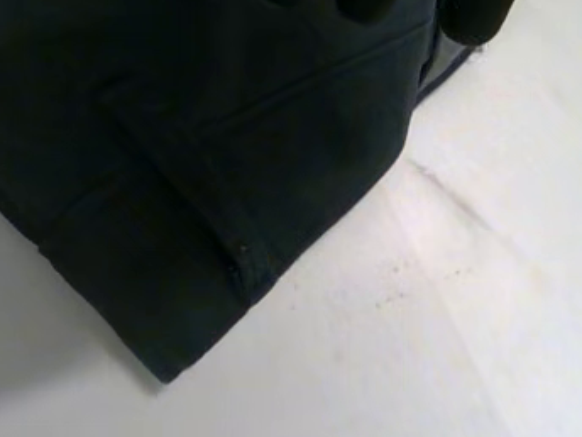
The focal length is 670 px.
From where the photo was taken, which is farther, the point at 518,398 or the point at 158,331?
the point at 518,398

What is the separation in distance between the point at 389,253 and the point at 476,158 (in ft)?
0.25

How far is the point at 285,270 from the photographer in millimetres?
191

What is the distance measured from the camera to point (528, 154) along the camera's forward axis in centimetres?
30.8

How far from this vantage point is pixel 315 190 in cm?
20.2

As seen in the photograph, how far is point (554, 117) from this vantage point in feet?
1.15

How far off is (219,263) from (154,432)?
0.04m

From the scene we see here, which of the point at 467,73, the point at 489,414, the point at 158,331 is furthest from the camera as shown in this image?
the point at 467,73

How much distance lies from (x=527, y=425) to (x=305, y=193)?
10.3 centimetres

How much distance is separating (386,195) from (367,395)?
69mm

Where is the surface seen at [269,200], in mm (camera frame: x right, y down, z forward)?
(-6, -5, 189)

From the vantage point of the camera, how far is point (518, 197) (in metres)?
0.28

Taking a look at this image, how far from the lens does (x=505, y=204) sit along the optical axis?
0.27 m

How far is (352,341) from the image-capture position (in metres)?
0.20

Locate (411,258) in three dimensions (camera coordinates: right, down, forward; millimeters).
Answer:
(39, 12, 226)

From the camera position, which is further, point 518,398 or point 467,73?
point 467,73

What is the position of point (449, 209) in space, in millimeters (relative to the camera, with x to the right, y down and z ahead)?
(56, -4, 250)

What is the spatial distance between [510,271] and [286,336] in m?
0.11

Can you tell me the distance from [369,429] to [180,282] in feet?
0.23

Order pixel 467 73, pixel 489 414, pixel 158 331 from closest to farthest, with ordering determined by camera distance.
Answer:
1. pixel 158 331
2. pixel 489 414
3. pixel 467 73

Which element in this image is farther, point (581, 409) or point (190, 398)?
point (581, 409)

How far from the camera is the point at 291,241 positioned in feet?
0.64

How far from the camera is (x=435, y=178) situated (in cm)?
25.4
